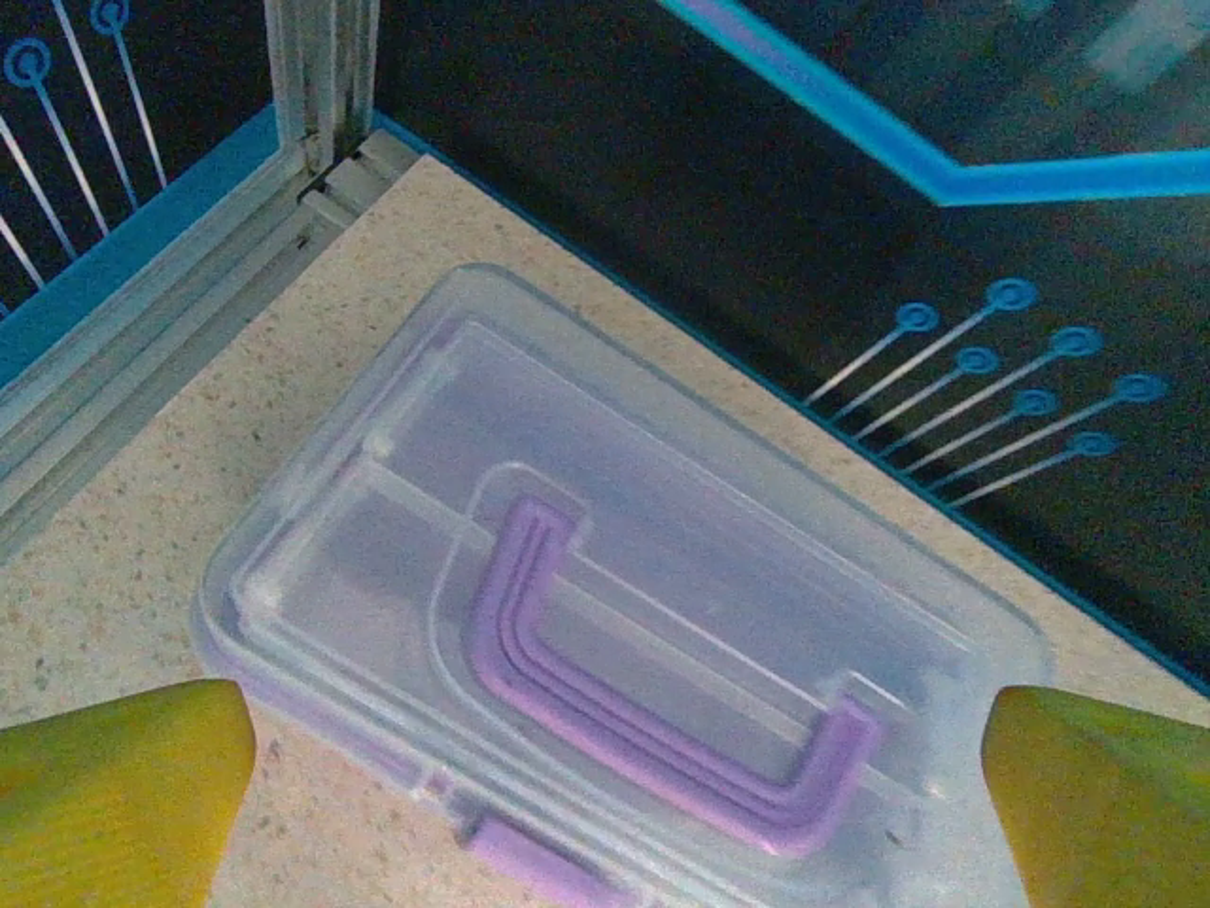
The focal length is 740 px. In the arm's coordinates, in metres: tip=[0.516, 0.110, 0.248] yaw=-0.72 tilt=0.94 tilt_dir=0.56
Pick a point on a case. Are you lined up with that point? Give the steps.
Case: at (380, 570)
Going straight down, the gripper lands at: (448, 751)
Offset right in the image ≈ -0.025 m
Offset up in the image ≈ 0.051 m
Image right, in the arm's axes = (cos(yaw), sin(yaw)) = (cos(-0.72), sin(-0.72)) = (0.752, -0.659)
Image up, in the arm's axes = (-sin(yaw), cos(yaw)) = (0.659, 0.752)
Move = offset right × image right + offset up × image up = -0.025 × (0.752, -0.659) + 0.051 × (0.659, 0.752) = (0.015, 0.055) m
New position = tip + move = (0.516, 0.110) + (0.015, 0.055) = (0.531, 0.165) m
Distance to move = √(0.015² + 0.055²) = 0.057 m
Lined up (within 0.02 m)? 0.057 ≥ 0.02, so no
